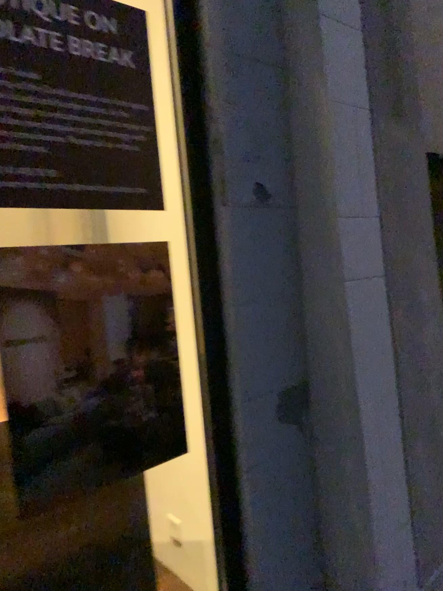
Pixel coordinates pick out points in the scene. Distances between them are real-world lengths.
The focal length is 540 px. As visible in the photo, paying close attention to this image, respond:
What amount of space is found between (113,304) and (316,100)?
0.91m

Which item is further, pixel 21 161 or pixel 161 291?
pixel 161 291

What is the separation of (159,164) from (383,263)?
2.93ft

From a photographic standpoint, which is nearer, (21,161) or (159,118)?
(21,161)

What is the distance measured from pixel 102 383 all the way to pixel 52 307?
235mm

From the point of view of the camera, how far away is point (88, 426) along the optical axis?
4.32 ft

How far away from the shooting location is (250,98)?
5.50 feet

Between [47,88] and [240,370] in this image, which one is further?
[240,370]

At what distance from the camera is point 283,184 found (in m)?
1.75

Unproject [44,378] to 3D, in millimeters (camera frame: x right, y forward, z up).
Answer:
(-401, 1231, -187)

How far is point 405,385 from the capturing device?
203cm

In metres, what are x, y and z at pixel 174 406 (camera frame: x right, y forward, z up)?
(-0.14, 1.58, -0.32)

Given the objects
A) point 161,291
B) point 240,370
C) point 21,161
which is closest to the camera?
point 21,161

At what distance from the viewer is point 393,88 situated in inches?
80.1

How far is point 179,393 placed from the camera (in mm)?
1690

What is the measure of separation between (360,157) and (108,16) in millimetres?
917

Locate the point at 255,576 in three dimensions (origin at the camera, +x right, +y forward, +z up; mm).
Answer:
(106, 1665, -867)

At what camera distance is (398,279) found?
2051mm

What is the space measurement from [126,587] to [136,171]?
1.09 m

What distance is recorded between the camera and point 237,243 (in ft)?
5.33

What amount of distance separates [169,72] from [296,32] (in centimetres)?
44

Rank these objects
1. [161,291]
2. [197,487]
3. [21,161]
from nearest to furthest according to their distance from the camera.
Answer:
[21,161] < [161,291] < [197,487]

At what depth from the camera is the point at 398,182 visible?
2.06 m
